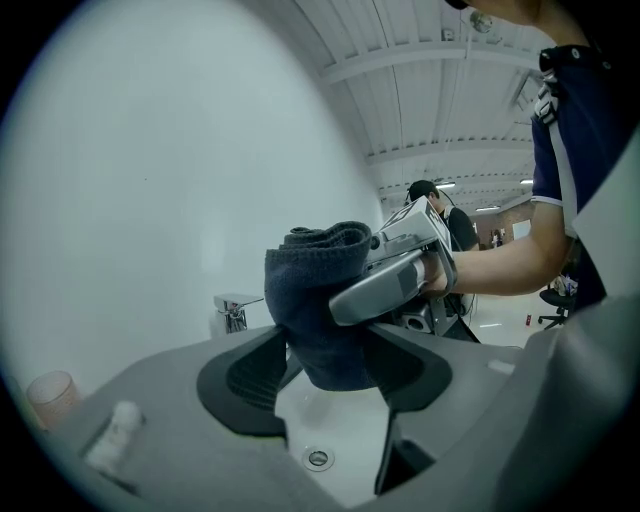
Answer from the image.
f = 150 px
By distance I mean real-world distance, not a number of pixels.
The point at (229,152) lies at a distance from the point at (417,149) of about 10.0 ft.
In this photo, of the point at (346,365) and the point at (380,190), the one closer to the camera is the point at (346,365).
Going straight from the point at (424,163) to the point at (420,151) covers 1.6 ft.
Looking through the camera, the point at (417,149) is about 6.8 ft away.
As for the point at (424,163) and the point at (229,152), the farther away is the point at (424,163).
